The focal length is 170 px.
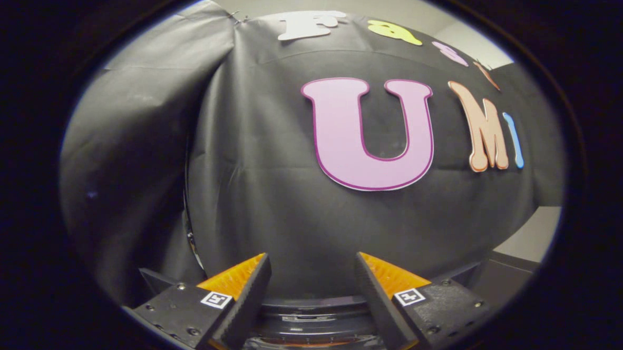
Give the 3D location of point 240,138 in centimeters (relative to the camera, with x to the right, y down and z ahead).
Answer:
(-15.0, -9.1, 33.9)

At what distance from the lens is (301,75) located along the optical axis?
0.357 metres

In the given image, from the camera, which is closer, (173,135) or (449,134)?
(173,135)

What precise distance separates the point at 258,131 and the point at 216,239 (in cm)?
26.2

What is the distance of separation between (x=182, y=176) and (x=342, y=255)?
37.9 centimetres

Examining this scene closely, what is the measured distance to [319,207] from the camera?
0.340m

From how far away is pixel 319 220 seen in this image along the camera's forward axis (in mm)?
337

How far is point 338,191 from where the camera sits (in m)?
0.340

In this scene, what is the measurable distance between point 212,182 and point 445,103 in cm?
55.6

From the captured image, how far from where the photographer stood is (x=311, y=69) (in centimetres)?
35.3

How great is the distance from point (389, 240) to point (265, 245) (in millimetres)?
267

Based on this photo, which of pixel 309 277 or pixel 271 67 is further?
pixel 271 67

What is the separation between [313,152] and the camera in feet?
1.147

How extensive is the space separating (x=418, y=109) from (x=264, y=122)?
347 millimetres

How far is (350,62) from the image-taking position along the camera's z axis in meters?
0.338

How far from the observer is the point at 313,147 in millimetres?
350

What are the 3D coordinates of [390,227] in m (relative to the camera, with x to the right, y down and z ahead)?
(0.168, 0.127, 0.325)

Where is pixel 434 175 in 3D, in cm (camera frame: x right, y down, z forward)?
(27.1, -0.6, 31.3)

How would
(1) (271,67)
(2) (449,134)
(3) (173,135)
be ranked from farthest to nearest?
(1) (271,67) > (2) (449,134) > (3) (173,135)

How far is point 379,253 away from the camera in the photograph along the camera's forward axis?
1.057 feet

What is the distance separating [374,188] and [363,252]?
162mm

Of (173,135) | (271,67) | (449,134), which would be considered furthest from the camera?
(271,67)

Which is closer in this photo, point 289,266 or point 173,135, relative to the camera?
point 173,135
